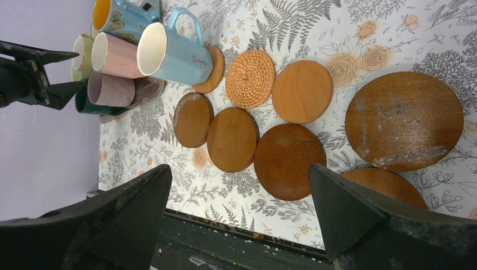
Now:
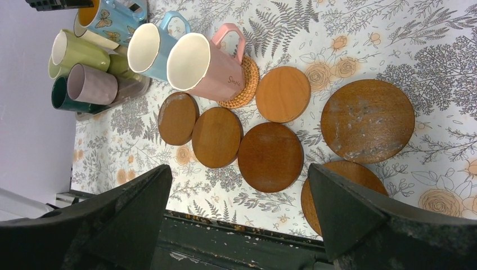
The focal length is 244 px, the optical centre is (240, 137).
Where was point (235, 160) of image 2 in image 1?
[252, 164]
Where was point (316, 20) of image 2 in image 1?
[339, 5]
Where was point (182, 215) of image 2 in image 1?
[200, 219]
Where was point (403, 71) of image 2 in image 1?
[448, 60]
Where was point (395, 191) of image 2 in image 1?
[437, 205]
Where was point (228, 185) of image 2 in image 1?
[245, 191]
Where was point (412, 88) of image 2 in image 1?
[460, 80]
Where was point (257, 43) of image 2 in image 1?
[273, 36]
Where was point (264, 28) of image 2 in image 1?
[279, 19]
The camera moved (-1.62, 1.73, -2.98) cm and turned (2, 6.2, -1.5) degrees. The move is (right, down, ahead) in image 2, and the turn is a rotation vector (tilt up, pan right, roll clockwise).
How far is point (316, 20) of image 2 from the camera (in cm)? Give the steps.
Match in image 1: (339, 5)
Lens distortion: small
With the camera's turn undone = (339, 5) rotated by (-2, -6.2, 1.5) degrees = (311, 23)
Disparity in x = 311 - 316 = -5 px, too small to triangulate
Estimated depth ≈ 36.6 cm
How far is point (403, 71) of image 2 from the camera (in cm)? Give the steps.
Match in image 1: (448, 60)
Lens distortion: small
With the camera's turn undone = (448, 60) rotated by (-2, -6.2, 1.5) degrees = (406, 80)
Disparity in y = 80 - 71 = 9 px, too small to triangulate
Estimated depth ≈ 30.1 cm
